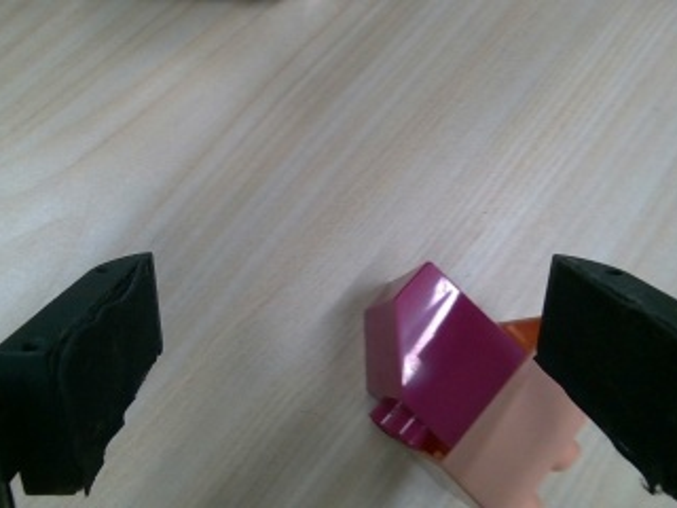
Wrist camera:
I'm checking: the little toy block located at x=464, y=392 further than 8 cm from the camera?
yes
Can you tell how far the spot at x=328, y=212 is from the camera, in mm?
142 mm
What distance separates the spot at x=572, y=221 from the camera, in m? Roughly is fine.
0.16 m
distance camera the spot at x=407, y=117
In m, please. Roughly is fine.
0.15 m
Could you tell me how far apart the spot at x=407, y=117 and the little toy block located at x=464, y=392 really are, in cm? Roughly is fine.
9 cm
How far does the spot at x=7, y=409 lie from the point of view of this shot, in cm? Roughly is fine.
6 cm
